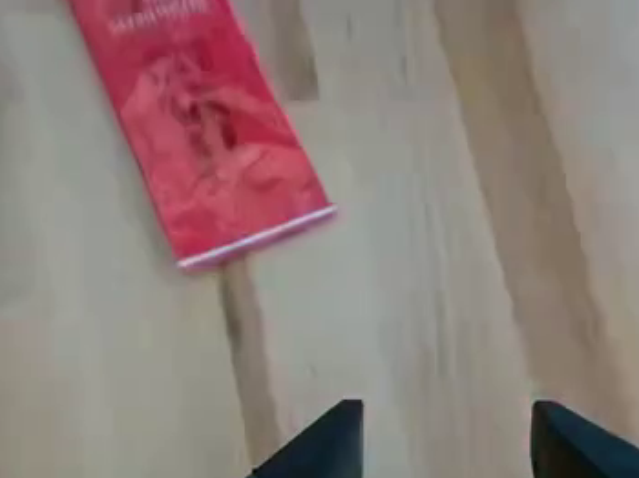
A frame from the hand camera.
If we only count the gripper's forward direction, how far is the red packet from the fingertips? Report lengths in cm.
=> roughly 9.3 centimetres
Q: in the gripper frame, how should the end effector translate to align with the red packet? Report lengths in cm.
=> 7.2 centimetres left, 5.3 centimetres up
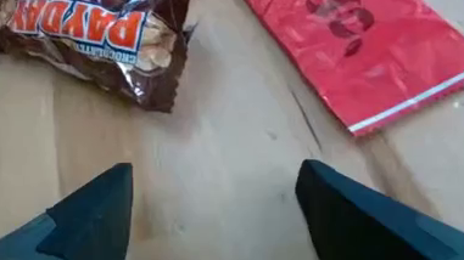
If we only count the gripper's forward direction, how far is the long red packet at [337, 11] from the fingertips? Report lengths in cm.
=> roughly 3.9 centimetres
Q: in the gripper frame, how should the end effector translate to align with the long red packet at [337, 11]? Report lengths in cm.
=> 3.9 centimetres right, 4.1 centimetres up
